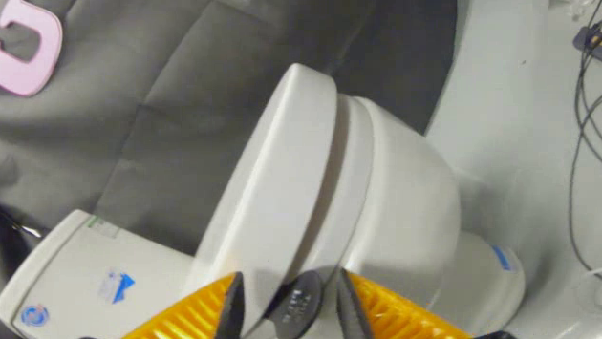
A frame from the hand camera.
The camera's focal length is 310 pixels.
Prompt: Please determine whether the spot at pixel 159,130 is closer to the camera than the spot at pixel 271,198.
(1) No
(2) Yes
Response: 1

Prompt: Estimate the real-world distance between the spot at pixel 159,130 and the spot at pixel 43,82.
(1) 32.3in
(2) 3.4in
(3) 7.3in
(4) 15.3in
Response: 4

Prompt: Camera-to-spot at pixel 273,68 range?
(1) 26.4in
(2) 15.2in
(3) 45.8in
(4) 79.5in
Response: 1

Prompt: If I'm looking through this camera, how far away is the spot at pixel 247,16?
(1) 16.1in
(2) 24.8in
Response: 2

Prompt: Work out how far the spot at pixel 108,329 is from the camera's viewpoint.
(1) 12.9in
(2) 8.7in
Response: 1

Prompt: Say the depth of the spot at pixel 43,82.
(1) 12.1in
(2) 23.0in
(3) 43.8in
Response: 2

